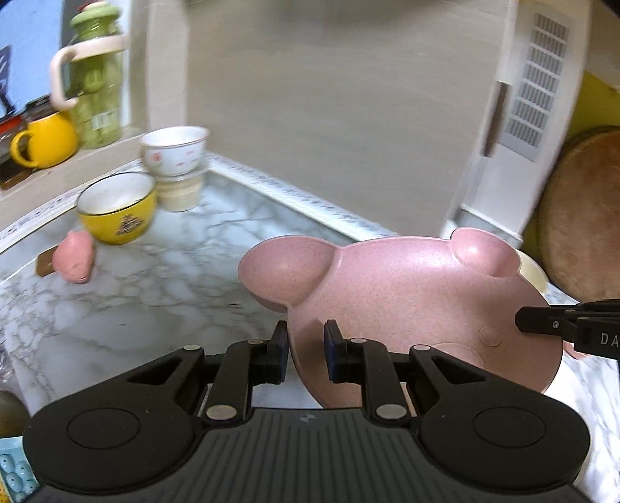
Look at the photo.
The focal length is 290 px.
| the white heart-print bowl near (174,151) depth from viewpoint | 36.8 centimeters. |
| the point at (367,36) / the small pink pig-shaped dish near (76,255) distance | 45.3 centimeters. |
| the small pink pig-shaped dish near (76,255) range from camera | 30.5 centimeters. |
